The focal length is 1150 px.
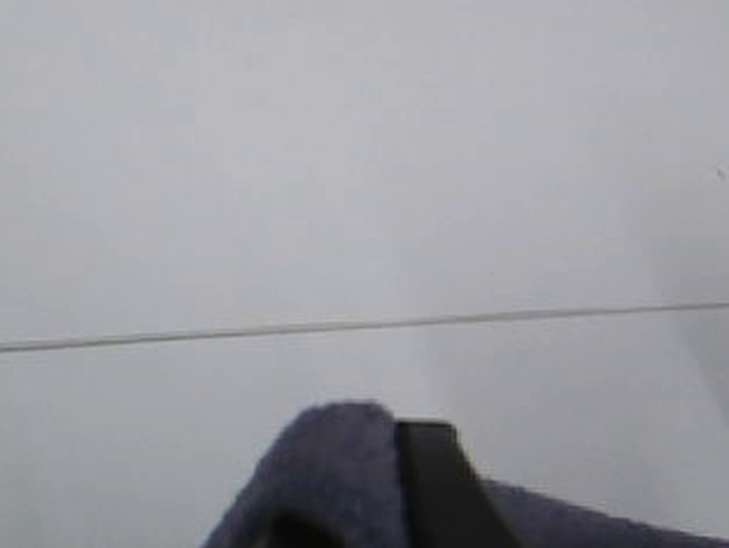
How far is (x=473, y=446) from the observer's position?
0.543 metres

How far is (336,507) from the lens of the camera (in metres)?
0.098

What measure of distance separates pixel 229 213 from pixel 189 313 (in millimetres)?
66

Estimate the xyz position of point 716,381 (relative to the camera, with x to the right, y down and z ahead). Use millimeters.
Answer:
(189, 57, 621)

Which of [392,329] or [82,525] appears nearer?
[82,525]

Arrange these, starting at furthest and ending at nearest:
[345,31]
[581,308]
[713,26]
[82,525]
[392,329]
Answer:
[713,26]
[345,31]
[581,308]
[392,329]
[82,525]

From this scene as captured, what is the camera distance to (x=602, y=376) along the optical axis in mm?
595

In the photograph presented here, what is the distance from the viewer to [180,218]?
0.563 meters

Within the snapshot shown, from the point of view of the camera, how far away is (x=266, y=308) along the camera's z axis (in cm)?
54.8

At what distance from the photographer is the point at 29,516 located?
453 millimetres

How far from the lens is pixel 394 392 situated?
21.46 inches

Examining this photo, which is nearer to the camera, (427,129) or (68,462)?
(68,462)

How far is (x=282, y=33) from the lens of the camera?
670 mm

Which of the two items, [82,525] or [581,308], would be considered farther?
[581,308]

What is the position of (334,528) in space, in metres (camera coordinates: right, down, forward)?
(-0.002, 0.021, 0.095)

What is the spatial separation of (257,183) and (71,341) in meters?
0.138

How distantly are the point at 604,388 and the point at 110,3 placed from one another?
0.340 m

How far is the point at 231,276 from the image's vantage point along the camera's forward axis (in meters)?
0.553

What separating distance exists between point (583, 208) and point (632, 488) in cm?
17.7

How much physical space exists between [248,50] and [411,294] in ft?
0.584

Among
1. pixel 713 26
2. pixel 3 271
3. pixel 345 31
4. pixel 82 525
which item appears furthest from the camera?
pixel 713 26

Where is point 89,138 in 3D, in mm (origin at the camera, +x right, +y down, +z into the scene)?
(-137, -68, 574)

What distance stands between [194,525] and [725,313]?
13.36 inches
